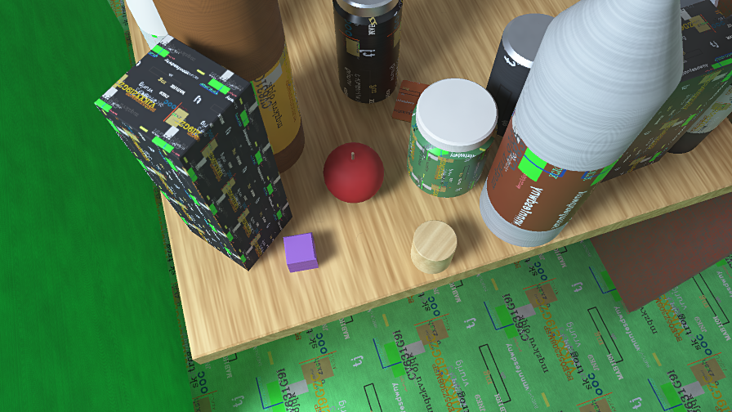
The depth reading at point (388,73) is 581 millimeters.
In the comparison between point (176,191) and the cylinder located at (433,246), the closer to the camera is point (176,191).
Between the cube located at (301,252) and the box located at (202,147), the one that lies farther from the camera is the cube.
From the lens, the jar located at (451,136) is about 482 millimeters away.
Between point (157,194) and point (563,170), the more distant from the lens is point (157,194).
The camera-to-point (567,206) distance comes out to 466 millimeters.
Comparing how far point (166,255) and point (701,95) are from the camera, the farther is point (166,255).
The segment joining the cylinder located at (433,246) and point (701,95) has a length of 257 millimeters.
